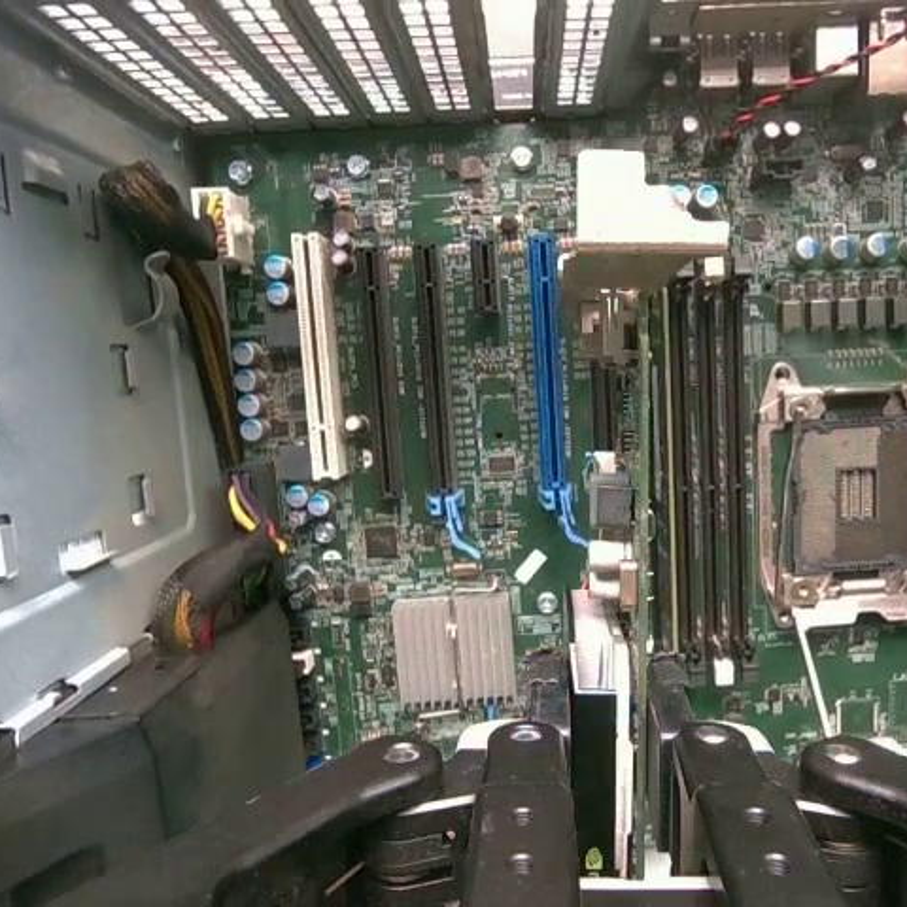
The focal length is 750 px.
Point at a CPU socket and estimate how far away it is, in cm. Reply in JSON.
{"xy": [858, 484], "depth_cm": 28.7}
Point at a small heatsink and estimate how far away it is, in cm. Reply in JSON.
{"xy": [452, 652], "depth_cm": 28.3}
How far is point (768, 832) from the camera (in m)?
0.08
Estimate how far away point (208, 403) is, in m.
0.27
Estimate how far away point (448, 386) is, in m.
0.27
